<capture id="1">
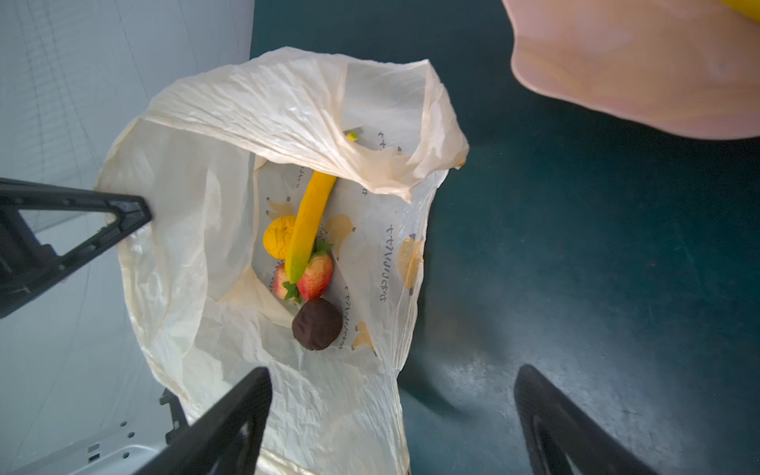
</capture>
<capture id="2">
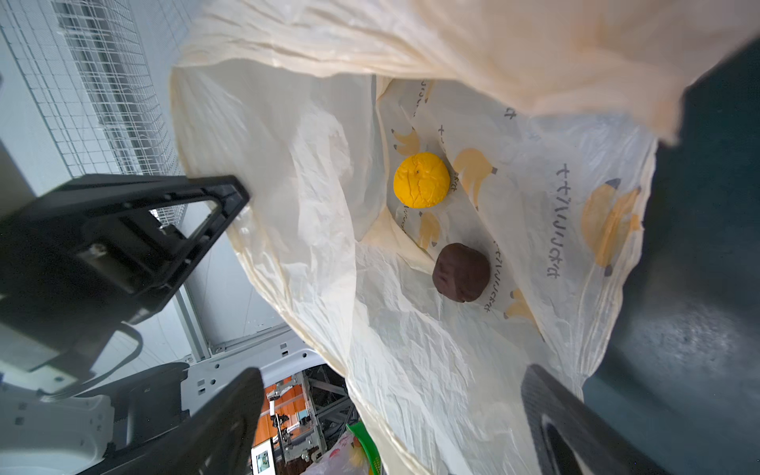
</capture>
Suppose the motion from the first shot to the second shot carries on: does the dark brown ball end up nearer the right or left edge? Right.
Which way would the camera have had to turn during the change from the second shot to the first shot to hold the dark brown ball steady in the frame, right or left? Left.
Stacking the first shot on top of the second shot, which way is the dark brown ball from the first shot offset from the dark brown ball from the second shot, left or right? Left.
